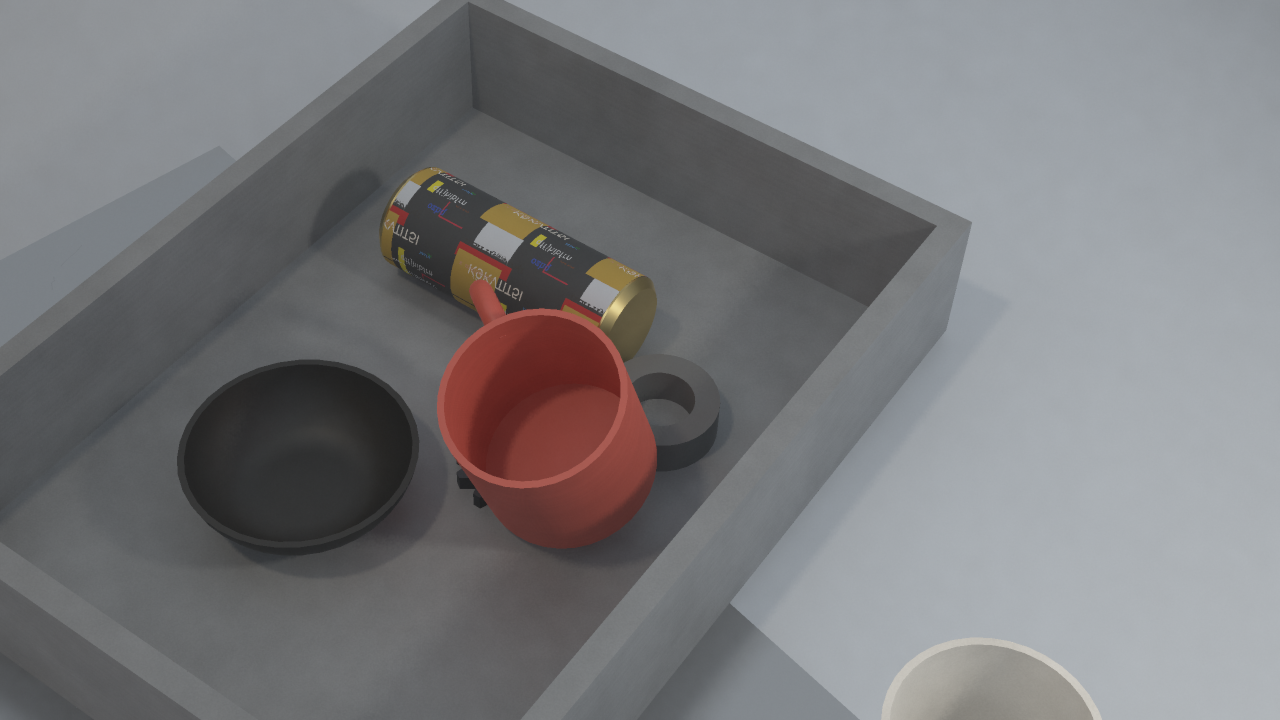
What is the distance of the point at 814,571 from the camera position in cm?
80.8

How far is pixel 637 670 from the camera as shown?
721 mm

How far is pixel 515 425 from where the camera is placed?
2.690ft

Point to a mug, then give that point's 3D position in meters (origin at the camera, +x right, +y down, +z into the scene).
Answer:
[547,424], at (-0.042, 0.029, 0.818)

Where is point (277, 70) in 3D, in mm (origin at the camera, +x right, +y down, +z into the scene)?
(-203, -162, 1019)

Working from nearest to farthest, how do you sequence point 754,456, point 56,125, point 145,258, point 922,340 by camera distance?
point 754,456 < point 145,258 < point 922,340 < point 56,125

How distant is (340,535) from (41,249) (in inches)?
10.47

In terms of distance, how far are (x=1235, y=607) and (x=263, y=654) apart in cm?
42.3

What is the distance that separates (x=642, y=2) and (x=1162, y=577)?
46.4 centimetres

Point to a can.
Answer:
[511, 256]

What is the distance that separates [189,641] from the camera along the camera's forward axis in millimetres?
767

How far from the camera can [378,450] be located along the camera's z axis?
82.5cm

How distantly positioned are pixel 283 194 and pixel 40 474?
6.88 inches

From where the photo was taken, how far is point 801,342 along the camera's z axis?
0.891 metres

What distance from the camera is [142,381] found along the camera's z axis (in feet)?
2.798

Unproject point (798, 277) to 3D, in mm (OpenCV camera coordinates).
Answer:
(80, -42, 920)

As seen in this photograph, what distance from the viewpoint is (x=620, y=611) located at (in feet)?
2.293

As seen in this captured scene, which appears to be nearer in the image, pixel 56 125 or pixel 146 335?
pixel 146 335

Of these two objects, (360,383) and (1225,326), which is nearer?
(360,383)
